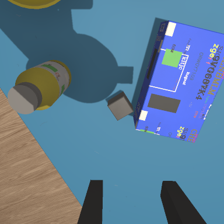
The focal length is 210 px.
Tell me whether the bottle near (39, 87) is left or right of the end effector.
I'd say left.

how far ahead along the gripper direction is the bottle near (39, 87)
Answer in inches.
4.7 in more.

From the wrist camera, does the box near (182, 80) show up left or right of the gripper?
Hmm, right.

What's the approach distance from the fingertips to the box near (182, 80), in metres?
0.162 m.

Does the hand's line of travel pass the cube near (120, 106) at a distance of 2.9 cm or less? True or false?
true

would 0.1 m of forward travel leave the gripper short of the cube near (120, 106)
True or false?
true

